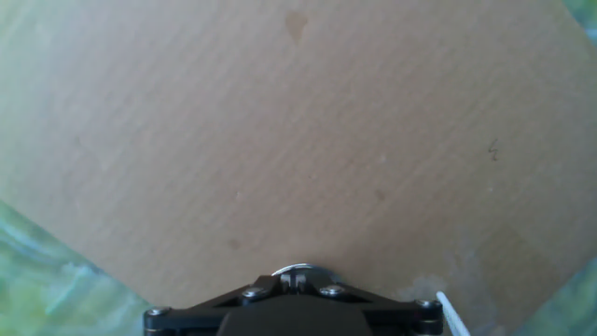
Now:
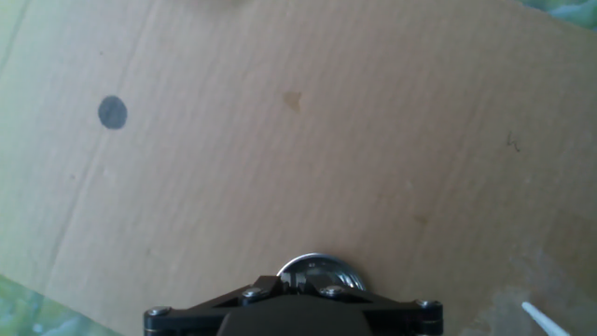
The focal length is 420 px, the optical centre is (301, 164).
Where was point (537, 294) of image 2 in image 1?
[453, 287]
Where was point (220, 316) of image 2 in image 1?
on the gripper
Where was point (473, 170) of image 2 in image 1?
[446, 164]
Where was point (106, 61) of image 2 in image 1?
out of view
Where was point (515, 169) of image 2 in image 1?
[483, 176]
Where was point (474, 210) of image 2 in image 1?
[431, 201]
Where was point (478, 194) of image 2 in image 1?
[441, 188]
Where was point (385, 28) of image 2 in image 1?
out of view
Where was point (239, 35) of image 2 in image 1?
out of view
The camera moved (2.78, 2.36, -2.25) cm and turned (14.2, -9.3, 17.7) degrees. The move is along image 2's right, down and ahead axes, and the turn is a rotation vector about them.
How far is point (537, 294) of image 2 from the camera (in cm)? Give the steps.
In image 1: (453, 287)
Lens distortion: small
Without the rotation = (453, 287) rotated by (-14.2, 9.3, -17.7) degrees = (611, 350)
Disparity in x = 611 − 537 = 74 px
Pixels from centre = 611 − 301 = 310 px
Depth = (focal length × move right − pixels from centre × move ahead) / disparity = (420 × 2.78 − 310 × (-2.25)) / 74 = (1167.6 − (-697.5)) / 74 = 1865.1 / 74 = 25.2 cm
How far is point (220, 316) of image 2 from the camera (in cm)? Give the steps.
In image 1: it moves with the camera, so can't triangulate
Depth by eye ≈ 11.2 cm
